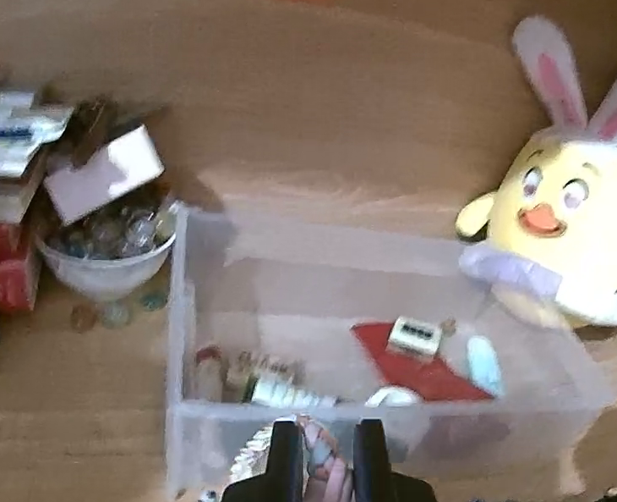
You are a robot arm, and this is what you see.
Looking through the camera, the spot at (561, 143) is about 40 centimetres away.
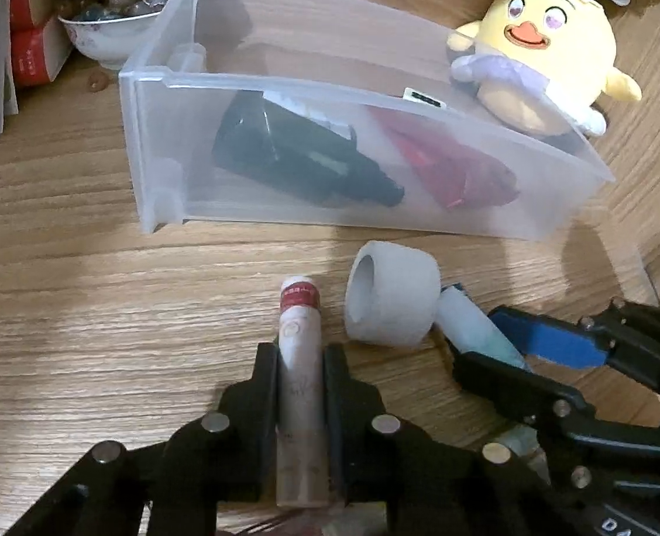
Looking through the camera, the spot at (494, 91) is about 27 centimetres away.
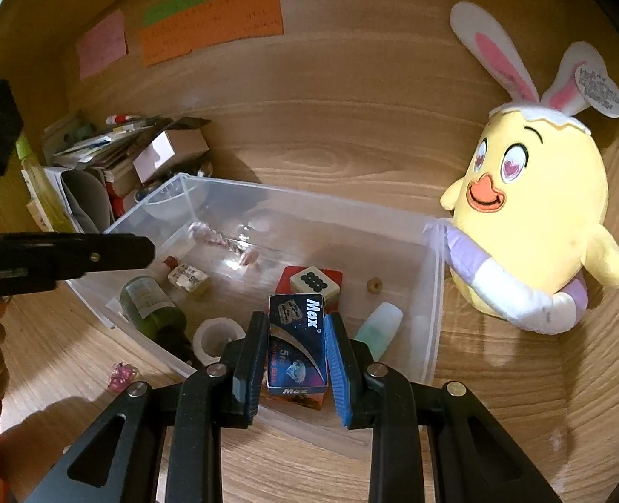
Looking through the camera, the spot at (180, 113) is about 29 centimetres away.
